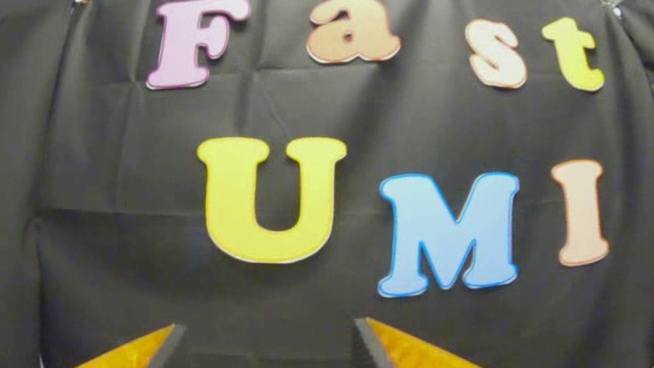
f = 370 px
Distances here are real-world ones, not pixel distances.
straight-line distance point x=483, y=228 to point x=158, y=220 ... 0.792 m
3D distance between point x=242, y=134 and point x=64, y=222 ... 0.569 m
distance from point x=9, y=7 to point x=120, y=175 ... 0.699 m
